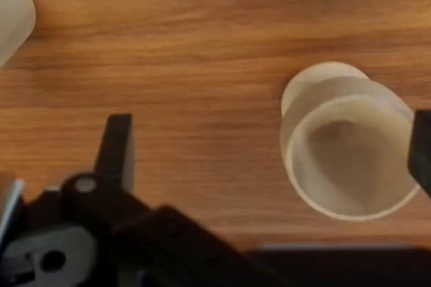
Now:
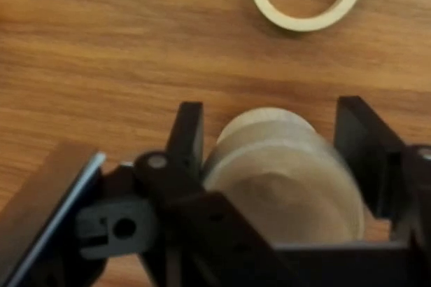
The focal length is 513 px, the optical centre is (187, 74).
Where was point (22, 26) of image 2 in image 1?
[84, 30]
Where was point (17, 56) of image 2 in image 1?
[85, 59]
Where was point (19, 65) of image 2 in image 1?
[88, 67]
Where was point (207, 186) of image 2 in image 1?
on the gripper
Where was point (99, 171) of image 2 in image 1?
on the gripper
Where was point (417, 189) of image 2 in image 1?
on the gripper
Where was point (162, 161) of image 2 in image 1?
on the gripper
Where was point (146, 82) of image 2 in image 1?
[212, 60]
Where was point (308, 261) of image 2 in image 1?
on the gripper
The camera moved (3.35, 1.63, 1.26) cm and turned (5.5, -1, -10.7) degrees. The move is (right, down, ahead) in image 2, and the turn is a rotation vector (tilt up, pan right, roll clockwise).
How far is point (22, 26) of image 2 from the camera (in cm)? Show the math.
In image 1: (84, 30)
Lens distortion: small
Without the rotation = (84, 30) rotated by (-5.5, 1, 10.7) degrees = (99, 62)
Disparity in x = 99 - 22 = 77 px
Pixels from centre = 99 - 187 = -88 px
Depth = (focal length × move right - pixels from centre × move ahead) / disparity = (513 × 3.35 - (-88) × 1.26) / 77 = (1718.55 - (-110.88)) / 77 = 1829.43 / 77 = 23.8 cm
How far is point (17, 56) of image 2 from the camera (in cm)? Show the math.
In image 1: (85, 59)
Lens distortion: small
Without the rotation = (85, 59) rotated by (-5.5, 1, 10.7) degrees = (94, 90)
Disparity in x = 94 - 17 = 77 px
Pixels from centre = 94 - 187 = -93 px
Depth = (focal length × move right - pixels from centre × move ahead) / disparity = (513 × 3.35 - (-93) × 1.26) / 77 = (1718.55 - (-117.18)) / 77 = 1835.73 / 77 = 23.8 cm
